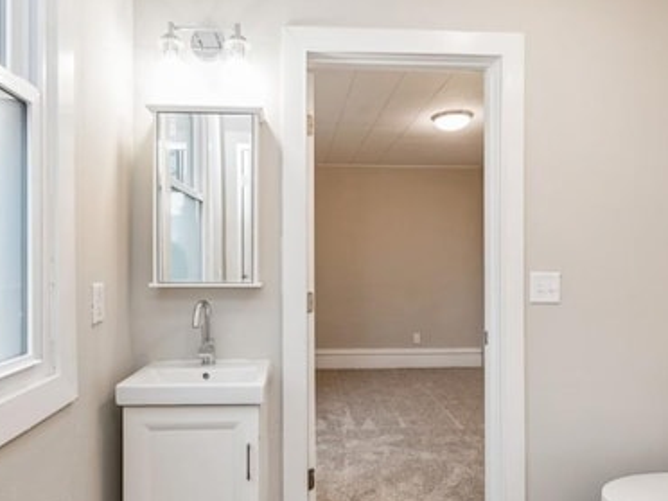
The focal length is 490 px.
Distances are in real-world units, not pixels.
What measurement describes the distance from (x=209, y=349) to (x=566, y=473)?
4.76 ft

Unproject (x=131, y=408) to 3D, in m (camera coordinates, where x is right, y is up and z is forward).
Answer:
(-0.61, -0.47, 1.44)

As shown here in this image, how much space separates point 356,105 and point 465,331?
10.6ft

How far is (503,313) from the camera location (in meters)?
1.90

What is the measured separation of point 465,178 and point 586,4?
148 inches

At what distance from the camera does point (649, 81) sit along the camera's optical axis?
1972 millimetres

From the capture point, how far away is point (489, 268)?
1977 mm

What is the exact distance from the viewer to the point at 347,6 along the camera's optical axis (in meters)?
1.88

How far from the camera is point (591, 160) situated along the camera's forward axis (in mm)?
1944

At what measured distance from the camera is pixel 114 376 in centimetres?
156

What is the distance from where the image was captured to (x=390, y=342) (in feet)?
18.3

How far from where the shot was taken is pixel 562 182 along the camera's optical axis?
1.93 meters

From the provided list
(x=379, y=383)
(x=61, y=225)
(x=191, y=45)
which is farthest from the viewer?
(x=379, y=383)

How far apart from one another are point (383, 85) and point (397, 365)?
134 inches

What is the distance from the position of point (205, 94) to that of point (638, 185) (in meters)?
1.70

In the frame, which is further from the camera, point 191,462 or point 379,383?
point 379,383

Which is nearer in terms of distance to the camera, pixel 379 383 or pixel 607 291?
pixel 607 291

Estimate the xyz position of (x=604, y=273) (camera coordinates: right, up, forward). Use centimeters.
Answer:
(105, -9, 194)

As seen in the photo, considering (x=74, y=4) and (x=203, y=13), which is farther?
(x=203, y=13)

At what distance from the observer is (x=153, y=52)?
70.7 inches

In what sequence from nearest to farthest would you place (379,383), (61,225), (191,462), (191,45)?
(61,225) → (191,462) → (191,45) → (379,383)

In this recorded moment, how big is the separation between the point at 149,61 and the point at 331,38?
67cm

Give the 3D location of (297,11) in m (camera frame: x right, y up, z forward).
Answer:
(-0.14, 0.89, 1.85)
